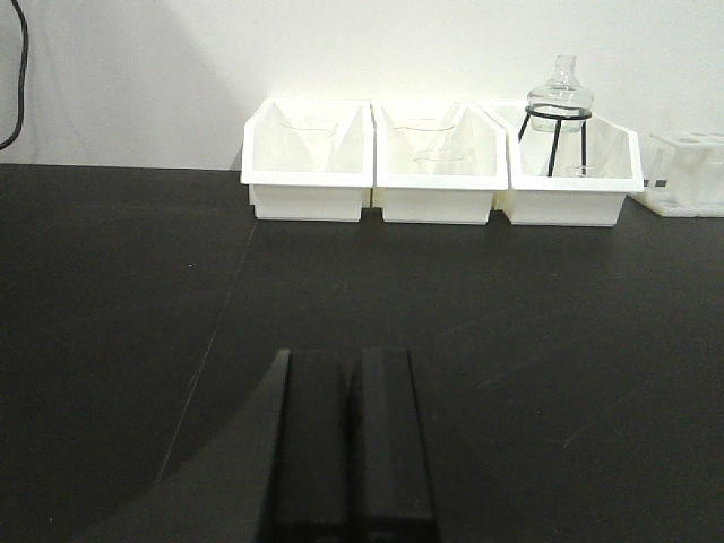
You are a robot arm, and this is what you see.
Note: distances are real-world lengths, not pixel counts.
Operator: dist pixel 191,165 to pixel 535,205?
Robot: About 51.6 cm
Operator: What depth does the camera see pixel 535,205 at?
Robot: About 67.8 cm
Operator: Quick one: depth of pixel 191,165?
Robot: About 87.7 cm
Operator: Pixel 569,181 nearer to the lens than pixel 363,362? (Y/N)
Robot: N
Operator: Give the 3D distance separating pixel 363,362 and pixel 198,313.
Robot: About 40.2 cm
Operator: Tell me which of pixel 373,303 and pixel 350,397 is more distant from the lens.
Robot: Pixel 373,303
